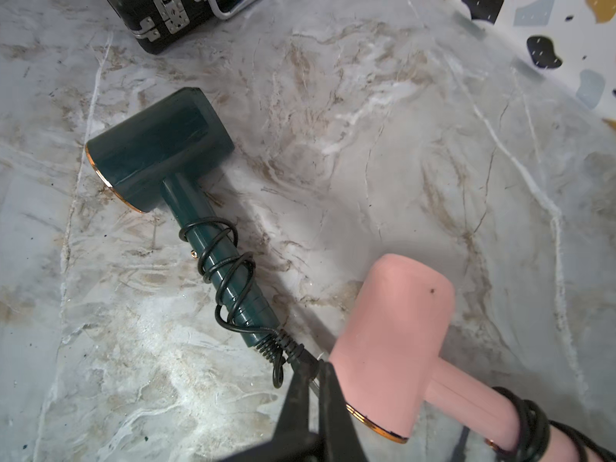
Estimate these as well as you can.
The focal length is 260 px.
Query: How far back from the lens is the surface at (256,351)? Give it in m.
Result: 0.253
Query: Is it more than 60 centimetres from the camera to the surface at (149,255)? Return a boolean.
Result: False
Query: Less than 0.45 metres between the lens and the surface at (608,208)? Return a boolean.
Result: True
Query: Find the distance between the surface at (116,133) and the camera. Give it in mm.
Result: 232
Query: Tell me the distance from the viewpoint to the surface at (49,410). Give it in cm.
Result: 25.1
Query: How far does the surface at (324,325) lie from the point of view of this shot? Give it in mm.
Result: 256
